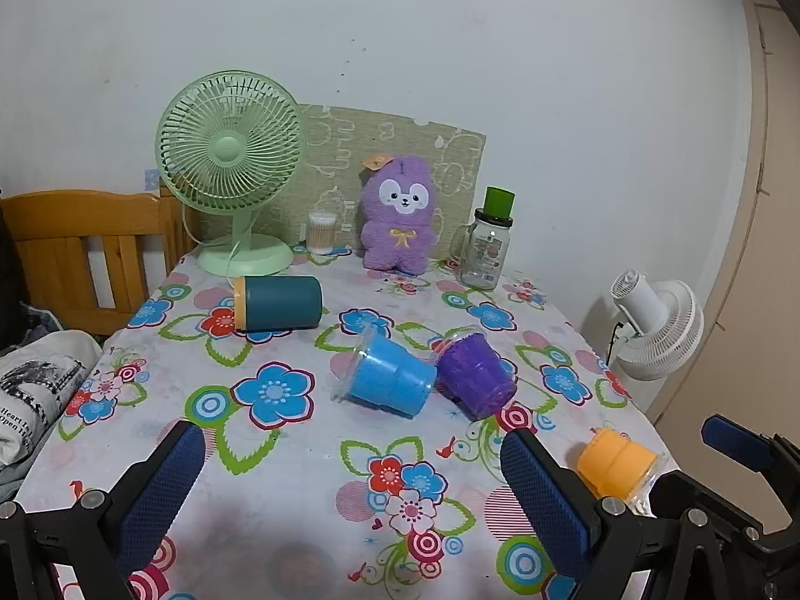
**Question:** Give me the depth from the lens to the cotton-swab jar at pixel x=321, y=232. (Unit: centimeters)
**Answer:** The camera is separated from the cotton-swab jar at pixel x=321, y=232 by 66.6 cm.

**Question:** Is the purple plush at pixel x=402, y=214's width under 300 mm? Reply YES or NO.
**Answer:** YES

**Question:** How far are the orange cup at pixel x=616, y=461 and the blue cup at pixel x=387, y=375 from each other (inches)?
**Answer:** The straight-line distance between the orange cup at pixel x=616, y=461 and the blue cup at pixel x=387, y=375 is 9.3 in.

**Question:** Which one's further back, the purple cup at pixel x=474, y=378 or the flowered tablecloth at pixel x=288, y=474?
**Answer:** Of the purple cup at pixel x=474, y=378 and the flowered tablecloth at pixel x=288, y=474, the one farther from the camera is the purple cup.

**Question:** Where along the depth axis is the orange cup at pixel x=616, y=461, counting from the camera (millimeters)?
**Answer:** The camera sees the orange cup at pixel x=616, y=461 at a depth of 239 mm.

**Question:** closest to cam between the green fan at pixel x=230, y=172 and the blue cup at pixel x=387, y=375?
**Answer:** In this photo, of the green fan at pixel x=230, y=172 and the blue cup at pixel x=387, y=375, the one closer to the camera is the blue cup.

